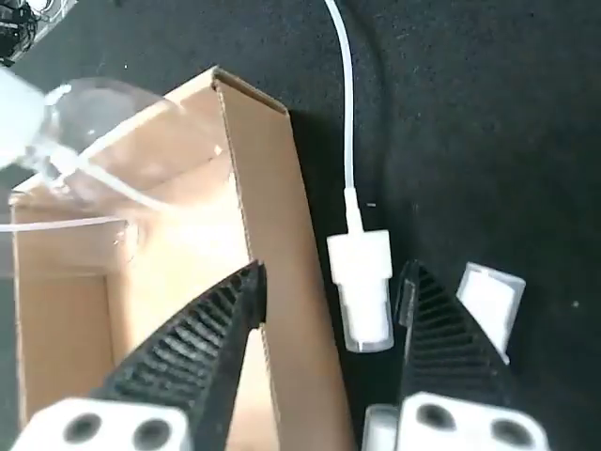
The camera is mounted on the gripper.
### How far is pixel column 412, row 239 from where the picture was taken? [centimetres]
16 centimetres.

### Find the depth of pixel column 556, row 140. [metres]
0.13 metres.

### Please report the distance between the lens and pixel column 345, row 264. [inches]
6 inches.

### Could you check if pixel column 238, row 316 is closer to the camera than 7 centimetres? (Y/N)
N.

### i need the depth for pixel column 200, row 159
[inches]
8 inches.

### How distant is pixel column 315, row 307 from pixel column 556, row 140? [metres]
0.10 metres.

